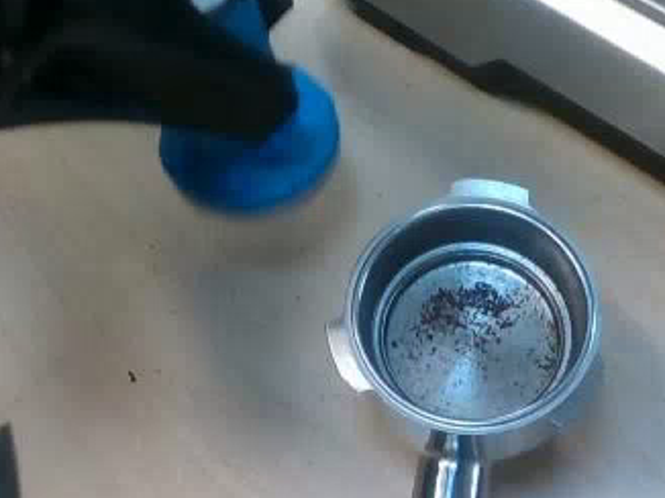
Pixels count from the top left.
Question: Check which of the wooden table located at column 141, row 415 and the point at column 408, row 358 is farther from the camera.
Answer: The wooden table located at column 141, row 415

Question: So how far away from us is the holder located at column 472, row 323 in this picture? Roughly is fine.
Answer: Approximately 31 centimetres

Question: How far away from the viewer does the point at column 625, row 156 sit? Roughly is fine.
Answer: Approximately 39 centimetres

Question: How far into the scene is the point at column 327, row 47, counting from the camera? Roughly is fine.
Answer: Approximately 42 centimetres

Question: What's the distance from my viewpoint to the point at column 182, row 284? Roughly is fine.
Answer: Approximately 38 centimetres

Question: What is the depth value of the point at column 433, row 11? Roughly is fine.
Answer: Approximately 39 centimetres

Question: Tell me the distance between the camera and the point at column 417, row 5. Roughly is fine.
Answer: Approximately 39 centimetres

